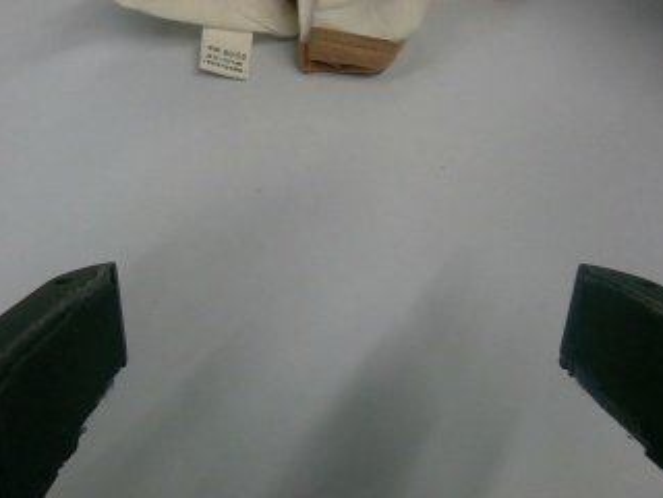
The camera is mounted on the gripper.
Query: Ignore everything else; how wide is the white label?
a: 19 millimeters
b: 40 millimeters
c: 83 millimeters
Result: a: 19 millimeters
